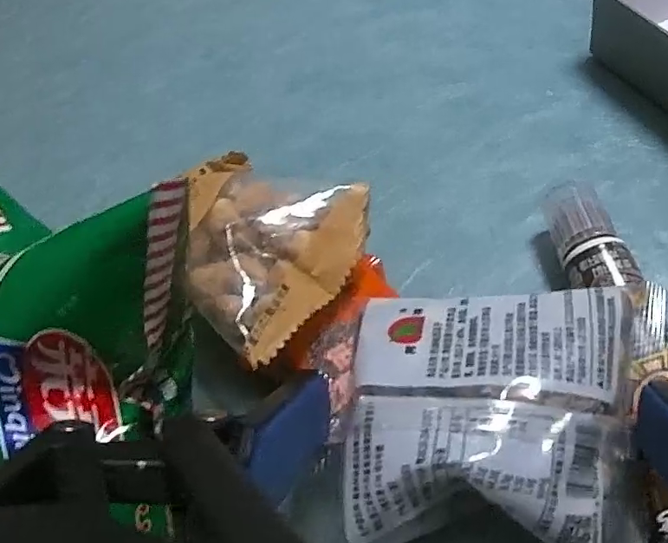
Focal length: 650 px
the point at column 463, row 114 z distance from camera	247 millimeters
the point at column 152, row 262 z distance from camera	127 millimeters
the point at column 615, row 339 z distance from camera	152 millimeters
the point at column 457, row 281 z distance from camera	203 millimeters
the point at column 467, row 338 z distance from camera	155 millimeters
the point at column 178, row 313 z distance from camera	149 millimeters
